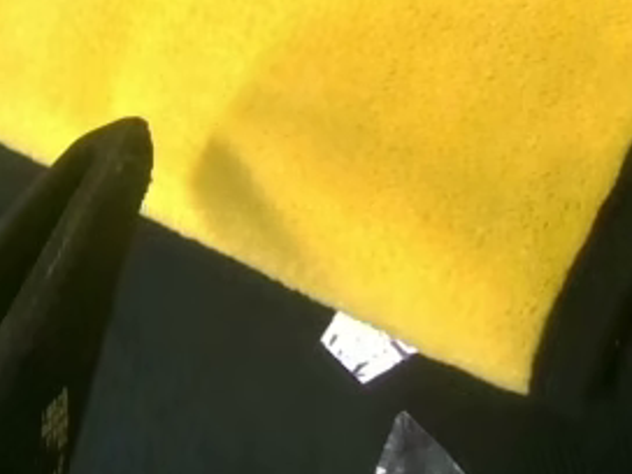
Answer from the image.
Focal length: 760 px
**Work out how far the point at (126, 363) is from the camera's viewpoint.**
Roughly 0.230 m from the viewpoint.

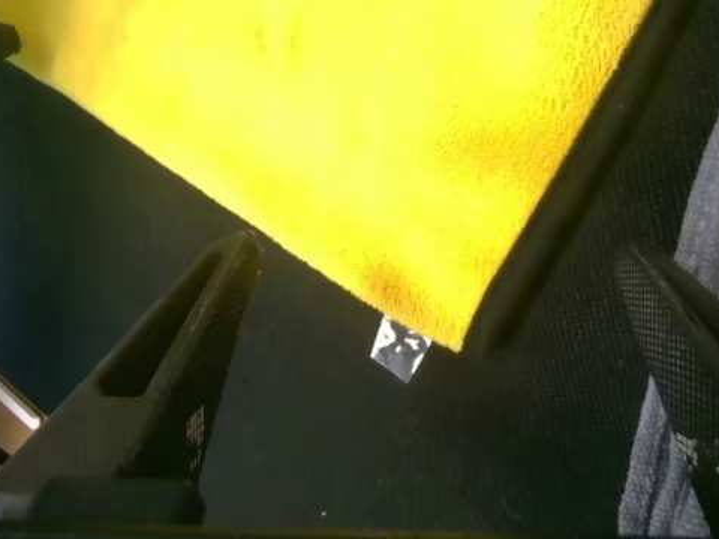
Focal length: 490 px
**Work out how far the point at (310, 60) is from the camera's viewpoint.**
Roughly 0.165 m from the viewpoint.

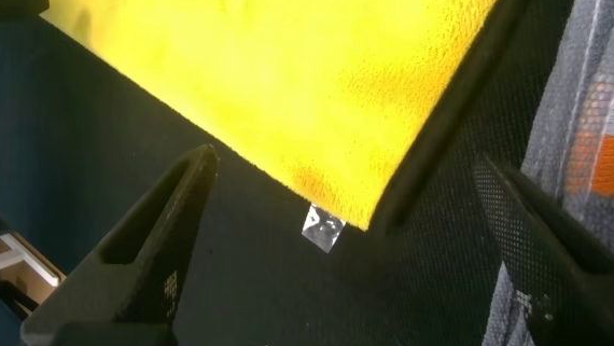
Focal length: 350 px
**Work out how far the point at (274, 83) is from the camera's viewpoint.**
Roughly 0.167 m from the viewpoint.

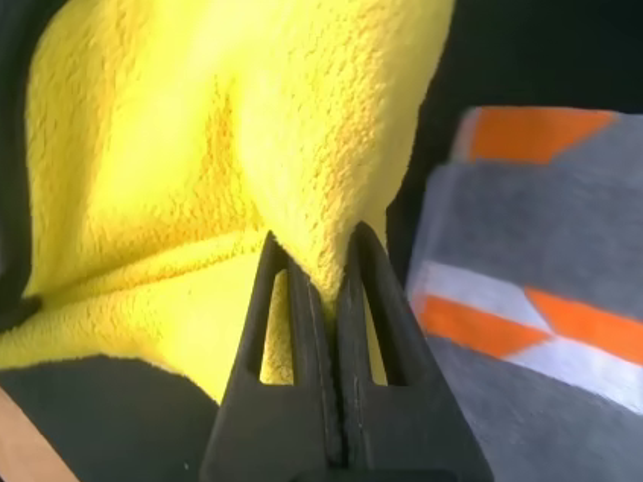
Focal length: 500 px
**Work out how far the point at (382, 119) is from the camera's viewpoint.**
Roughly 0.111 m from the viewpoint.

